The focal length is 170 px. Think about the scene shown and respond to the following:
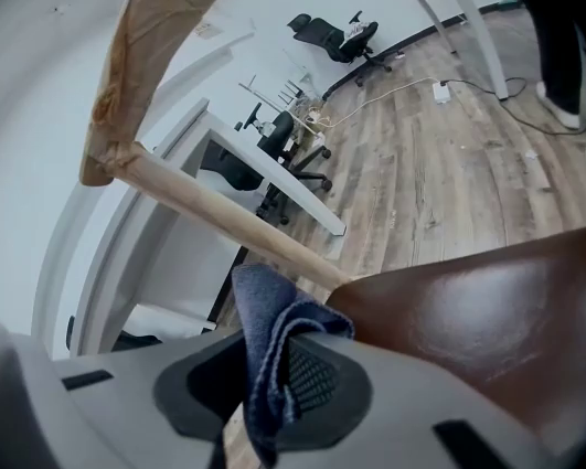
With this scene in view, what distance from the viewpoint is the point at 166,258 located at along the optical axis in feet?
3.47

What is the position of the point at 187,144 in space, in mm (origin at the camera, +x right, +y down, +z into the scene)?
(-278, -254, 374)

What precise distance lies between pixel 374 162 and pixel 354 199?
245 millimetres

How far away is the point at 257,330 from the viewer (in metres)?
0.08

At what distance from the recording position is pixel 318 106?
5.476 ft

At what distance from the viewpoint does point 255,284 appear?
9.5 centimetres

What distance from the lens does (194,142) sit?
0.39 m

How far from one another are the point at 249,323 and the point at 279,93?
2506 millimetres

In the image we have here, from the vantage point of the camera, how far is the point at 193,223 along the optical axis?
1.21 metres

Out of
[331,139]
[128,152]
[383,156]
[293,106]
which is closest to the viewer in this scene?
[128,152]

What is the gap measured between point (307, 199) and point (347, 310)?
0.53 meters

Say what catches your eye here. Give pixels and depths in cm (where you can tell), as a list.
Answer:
- dark blue cloth [262, 318]: 8.4 cm
- glossy brown seat [499, 307]
- wooden spindle [245, 236]: 12.2 cm

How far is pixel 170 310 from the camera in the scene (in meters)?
1.01

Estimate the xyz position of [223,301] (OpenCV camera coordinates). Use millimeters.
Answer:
(-599, 587, 1304)

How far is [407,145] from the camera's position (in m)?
0.72

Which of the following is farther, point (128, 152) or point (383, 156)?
point (383, 156)

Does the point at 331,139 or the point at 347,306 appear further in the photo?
the point at 331,139

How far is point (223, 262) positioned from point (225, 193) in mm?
608
